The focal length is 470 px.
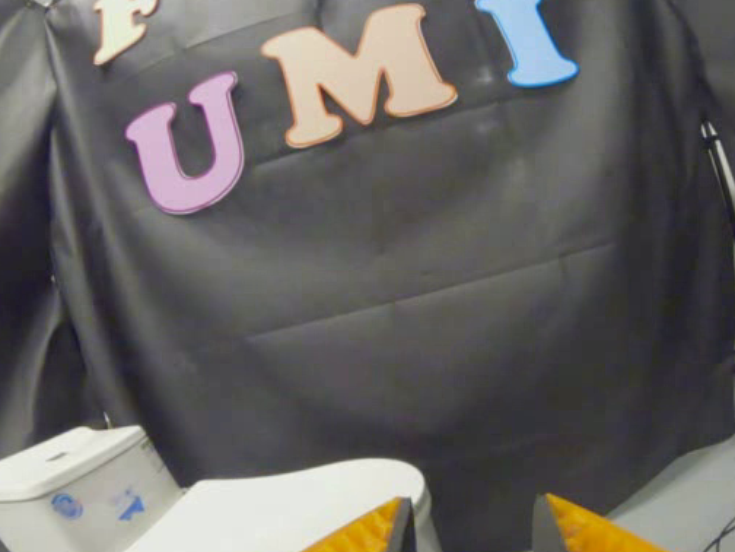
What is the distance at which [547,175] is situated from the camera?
2.507ft

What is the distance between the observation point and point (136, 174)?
864 millimetres

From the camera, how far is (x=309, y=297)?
79.5cm

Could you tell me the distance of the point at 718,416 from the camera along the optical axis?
2.421 feet

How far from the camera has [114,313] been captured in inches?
33.66

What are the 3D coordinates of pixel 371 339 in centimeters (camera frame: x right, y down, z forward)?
(0.4, 12.0, 77.7)

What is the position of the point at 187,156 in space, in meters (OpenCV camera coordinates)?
(-0.366, -0.263, 0.852)

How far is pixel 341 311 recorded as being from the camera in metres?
0.787

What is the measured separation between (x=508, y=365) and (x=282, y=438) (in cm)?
42.5

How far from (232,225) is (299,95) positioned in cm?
30.2

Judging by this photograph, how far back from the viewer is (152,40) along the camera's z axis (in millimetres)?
896

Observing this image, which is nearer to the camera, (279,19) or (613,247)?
(613,247)

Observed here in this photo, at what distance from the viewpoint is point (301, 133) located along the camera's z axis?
823 mm

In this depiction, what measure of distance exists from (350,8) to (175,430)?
40.12 inches

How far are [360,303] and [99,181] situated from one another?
64.9cm

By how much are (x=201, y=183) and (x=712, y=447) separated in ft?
3.903

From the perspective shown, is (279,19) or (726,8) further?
(279,19)

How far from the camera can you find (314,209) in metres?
0.809

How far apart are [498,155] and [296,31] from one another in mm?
521

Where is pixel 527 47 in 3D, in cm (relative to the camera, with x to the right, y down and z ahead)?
(28.4, -52.3, 78.5)
